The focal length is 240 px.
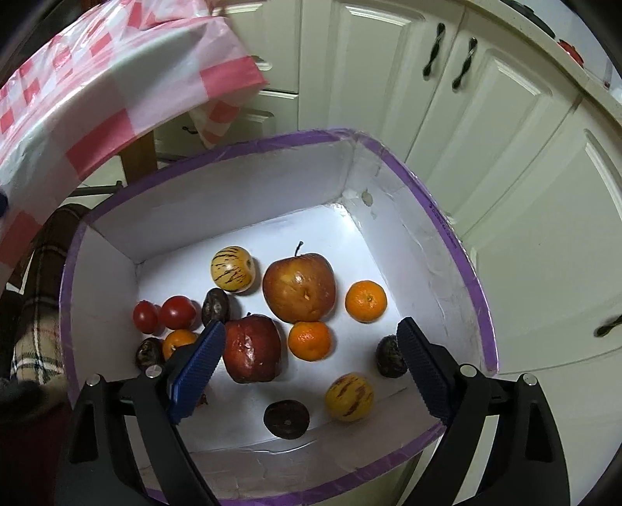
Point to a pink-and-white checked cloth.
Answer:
[97, 86]

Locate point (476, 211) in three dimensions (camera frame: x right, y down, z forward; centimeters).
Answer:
(45.7, -13.1, 54.8)

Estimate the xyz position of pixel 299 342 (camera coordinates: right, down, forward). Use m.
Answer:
(-0.012, 0.072, 0.196)

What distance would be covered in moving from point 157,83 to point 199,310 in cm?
21.6

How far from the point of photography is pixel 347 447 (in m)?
0.14

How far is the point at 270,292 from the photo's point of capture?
0.20 m

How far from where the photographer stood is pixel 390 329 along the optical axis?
235 millimetres

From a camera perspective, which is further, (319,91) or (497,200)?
(497,200)

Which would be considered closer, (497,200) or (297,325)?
(297,325)

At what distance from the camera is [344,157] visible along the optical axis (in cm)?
22.5

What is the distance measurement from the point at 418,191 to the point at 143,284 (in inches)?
12.17

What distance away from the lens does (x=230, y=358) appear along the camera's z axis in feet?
0.57

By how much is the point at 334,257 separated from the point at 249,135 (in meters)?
0.54

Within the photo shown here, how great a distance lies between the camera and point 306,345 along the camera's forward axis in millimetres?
195

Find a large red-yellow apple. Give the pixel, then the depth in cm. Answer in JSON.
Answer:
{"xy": [298, 286], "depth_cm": 18.9}

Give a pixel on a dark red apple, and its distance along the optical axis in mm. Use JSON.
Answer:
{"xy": [253, 348], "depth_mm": 176}

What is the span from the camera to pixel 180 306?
20.5 cm

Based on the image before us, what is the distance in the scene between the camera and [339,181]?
26.1 cm

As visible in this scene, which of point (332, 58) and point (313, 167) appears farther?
point (332, 58)

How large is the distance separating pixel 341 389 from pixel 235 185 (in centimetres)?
20.8
